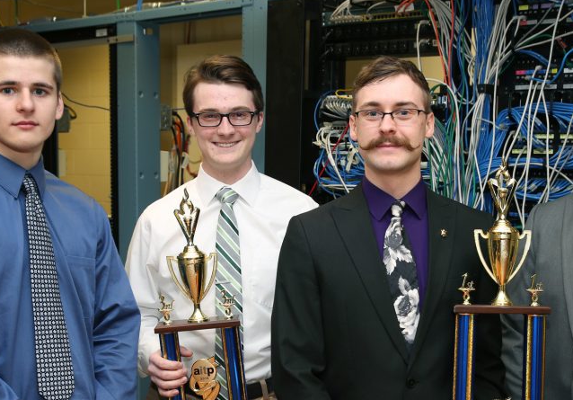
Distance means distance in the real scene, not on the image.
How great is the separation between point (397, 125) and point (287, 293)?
43cm

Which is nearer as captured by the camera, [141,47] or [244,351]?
[244,351]

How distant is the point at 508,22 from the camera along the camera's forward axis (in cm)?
241

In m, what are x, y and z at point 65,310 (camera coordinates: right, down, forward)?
(-0.50, 0.25, 1.79)

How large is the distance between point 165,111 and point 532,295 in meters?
2.26

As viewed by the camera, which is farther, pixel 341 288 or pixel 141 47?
pixel 141 47

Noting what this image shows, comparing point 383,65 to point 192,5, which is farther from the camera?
point 192,5

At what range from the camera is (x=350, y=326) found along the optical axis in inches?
65.3

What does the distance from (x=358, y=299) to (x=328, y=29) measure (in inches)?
54.0

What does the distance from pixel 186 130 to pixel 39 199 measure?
8.26 ft

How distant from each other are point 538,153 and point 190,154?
3.80 m

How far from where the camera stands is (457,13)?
2.47 meters

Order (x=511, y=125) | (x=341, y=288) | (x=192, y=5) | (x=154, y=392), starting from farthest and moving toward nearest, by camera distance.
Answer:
1. (x=192, y=5)
2. (x=511, y=125)
3. (x=154, y=392)
4. (x=341, y=288)

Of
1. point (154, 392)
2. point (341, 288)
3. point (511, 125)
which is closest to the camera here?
point (341, 288)

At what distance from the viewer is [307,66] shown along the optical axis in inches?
110

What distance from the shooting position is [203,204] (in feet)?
6.83

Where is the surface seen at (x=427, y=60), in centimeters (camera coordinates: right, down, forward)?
(57, -56, 320)

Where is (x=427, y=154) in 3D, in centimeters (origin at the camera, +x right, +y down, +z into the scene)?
(45, -15, 254)

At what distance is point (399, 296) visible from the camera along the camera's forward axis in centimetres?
167

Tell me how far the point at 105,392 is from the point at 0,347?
275 millimetres

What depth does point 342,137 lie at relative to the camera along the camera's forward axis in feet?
8.90

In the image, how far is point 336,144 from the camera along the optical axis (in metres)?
2.72

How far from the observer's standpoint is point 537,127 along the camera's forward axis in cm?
239
